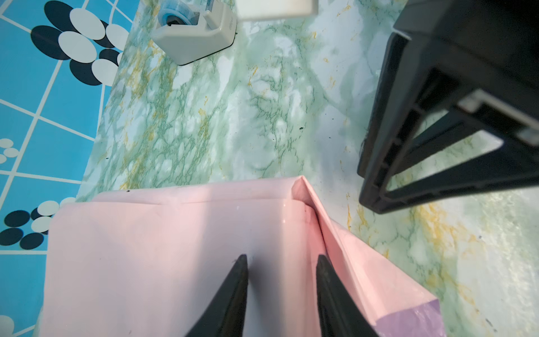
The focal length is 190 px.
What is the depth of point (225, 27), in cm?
25.7
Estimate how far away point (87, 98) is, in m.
0.392
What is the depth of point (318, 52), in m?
0.206
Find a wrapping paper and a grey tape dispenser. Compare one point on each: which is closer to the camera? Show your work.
Wrapping paper: pixel (144, 249), depth ≈ 12.3 cm
Grey tape dispenser: pixel (191, 33), depth ≈ 25.8 cm
Compare the depths: 12.3 < 25.8
Closer to the camera: wrapping paper
